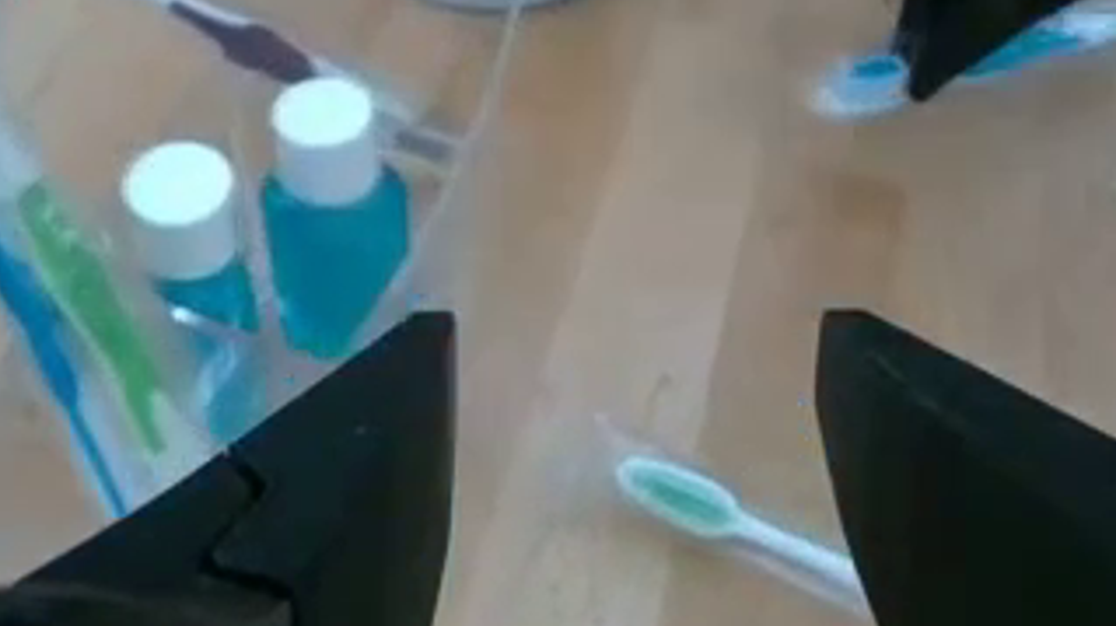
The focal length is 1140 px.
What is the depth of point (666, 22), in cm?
41.7
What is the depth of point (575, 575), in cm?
27.9
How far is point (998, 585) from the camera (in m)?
0.073
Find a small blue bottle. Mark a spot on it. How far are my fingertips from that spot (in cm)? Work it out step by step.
Where the fingertips would meet: pixel (632, 349), depth ~ 11.0 cm
Small blue bottle: pixel (334, 194), depth ~ 25.3 cm
Forward = object depth - fingertip depth = 25.3 - 11.0 = 14.3 cm
Right of the fingertips ~ -5.3 cm
Down from the fingertips ~ -1.0 cm
Distance = sqrt(forward**2 + right**2 + down**2) = sqrt(14.3**2 + (-5.3)**2 + (-1.0)**2) = 15.3 cm
